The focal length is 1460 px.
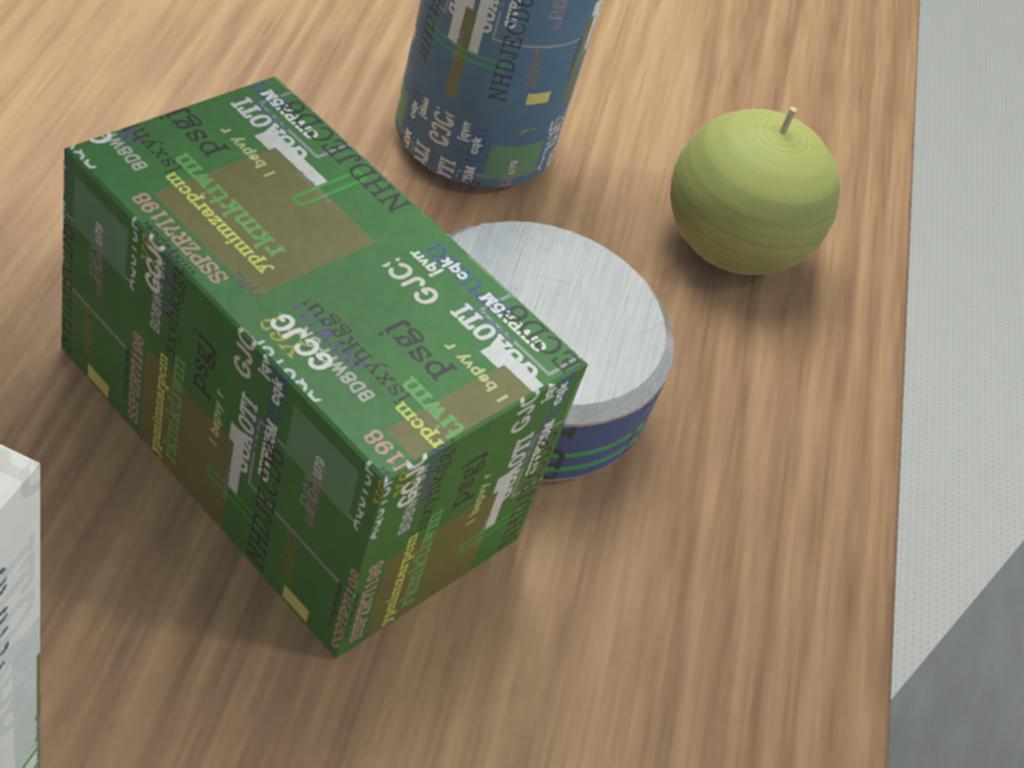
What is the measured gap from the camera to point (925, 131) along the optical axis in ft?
7.62

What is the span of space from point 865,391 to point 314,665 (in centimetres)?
22.4

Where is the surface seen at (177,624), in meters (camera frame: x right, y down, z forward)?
(-0.088, 0.063, 0.384)

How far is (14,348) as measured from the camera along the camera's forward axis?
43.2 cm

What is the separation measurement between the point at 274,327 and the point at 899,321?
0.27 metres

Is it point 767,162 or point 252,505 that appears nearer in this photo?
point 252,505

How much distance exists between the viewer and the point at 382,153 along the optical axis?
20.90 inches

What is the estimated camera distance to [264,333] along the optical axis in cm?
35.2

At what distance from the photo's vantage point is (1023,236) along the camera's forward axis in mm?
2194

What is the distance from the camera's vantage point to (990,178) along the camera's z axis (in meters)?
2.28

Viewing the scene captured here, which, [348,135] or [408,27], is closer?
[348,135]

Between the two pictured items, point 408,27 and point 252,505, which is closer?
point 252,505

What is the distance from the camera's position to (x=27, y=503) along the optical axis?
18.5 cm

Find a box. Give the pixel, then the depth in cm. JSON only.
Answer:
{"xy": [308, 354], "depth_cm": 35.1}

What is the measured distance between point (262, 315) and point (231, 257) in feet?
0.07

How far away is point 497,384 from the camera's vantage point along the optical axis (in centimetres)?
35.9

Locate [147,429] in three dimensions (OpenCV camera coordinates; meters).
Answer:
(-0.103, 0.013, 0.414)

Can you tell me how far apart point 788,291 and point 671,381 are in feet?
0.24
